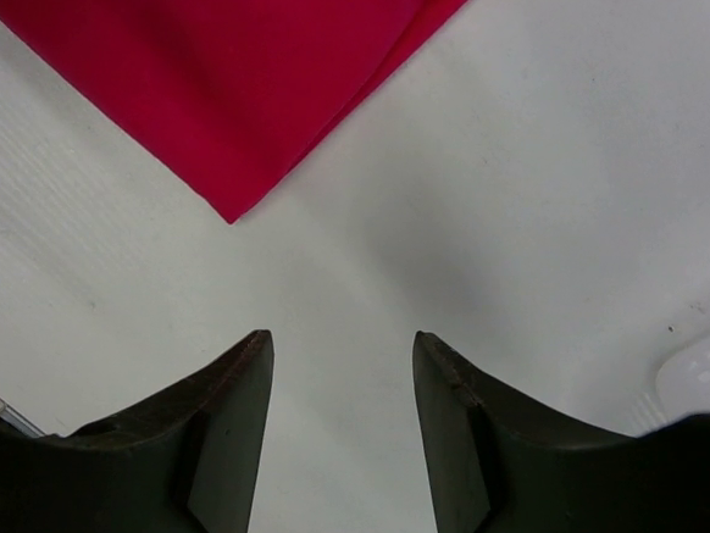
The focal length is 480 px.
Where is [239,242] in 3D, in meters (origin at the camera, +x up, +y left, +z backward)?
(0.012, 0.057, -0.236)

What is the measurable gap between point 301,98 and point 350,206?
54 millimetres

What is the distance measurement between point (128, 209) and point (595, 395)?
272mm

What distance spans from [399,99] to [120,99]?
4.80 inches

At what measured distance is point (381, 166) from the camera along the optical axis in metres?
0.222

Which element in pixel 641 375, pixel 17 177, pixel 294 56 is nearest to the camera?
pixel 294 56

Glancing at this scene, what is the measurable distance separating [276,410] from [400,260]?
0.383 ft

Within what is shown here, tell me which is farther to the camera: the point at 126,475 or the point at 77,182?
the point at 77,182

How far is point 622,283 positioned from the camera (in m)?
0.248

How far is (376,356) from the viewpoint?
26.4 cm

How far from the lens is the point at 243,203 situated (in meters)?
0.227

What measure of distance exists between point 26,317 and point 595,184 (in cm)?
29.8

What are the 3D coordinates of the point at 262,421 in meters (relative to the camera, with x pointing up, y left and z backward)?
(-0.044, 0.026, -0.136)

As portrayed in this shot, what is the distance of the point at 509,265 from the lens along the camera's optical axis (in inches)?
9.59

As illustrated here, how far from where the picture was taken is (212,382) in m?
0.098

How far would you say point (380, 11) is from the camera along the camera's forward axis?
0.630 feet

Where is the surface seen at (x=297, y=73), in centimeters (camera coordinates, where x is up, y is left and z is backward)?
(8.1, 2.4, -20.2)

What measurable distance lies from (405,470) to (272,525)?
0.100 meters

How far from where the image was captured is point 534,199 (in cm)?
23.0

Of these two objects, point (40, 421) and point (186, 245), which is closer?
point (186, 245)

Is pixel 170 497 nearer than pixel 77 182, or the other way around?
pixel 170 497

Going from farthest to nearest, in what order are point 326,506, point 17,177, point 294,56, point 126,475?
point 326,506
point 17,177
point 294,56
point 126,475

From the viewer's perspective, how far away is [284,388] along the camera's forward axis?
27.2 centimetres
